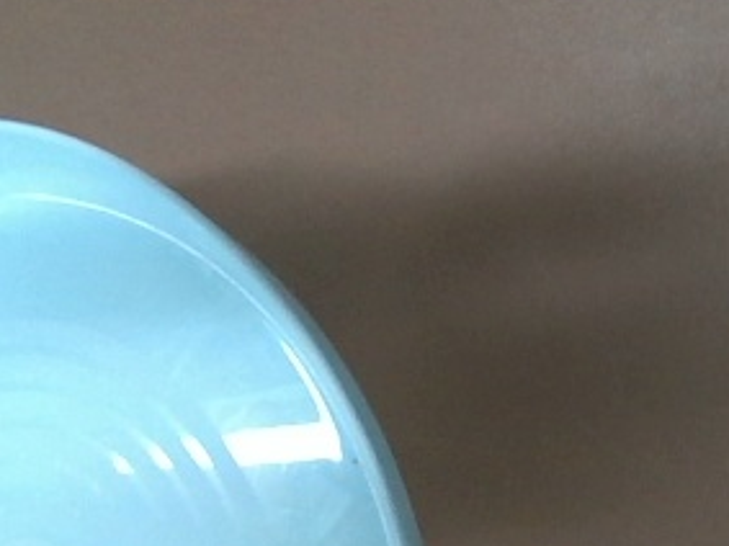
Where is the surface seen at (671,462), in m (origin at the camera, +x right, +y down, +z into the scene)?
(0.107, 0.066, 0.337)

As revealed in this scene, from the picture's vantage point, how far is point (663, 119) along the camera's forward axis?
321 millimetres

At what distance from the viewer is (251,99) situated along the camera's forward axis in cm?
35.6

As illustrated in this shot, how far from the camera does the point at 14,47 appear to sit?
376 mm

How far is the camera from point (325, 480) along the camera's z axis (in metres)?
0.171

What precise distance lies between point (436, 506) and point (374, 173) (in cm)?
12.2

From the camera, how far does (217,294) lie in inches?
6.91

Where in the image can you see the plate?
(27, 526)

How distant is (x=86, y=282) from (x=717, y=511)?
24.4 centimetres

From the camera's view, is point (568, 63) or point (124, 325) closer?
point (124, 325)

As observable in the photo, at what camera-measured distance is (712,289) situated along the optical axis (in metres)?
0.325

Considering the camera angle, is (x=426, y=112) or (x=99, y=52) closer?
(x=426, y=112)

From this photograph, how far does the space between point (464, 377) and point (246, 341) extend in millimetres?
188

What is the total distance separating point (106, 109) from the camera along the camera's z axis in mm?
371

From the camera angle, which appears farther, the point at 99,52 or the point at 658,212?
the point at 99,52

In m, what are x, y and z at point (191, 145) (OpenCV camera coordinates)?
(-0.060, -0.045, 0.364)

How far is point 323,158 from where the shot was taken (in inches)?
13.88

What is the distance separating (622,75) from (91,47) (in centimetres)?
18.6
